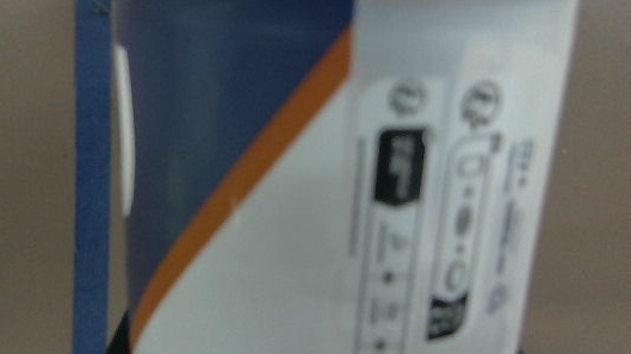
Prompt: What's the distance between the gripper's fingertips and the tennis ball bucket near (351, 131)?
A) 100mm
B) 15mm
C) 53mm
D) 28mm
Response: A) 100mm

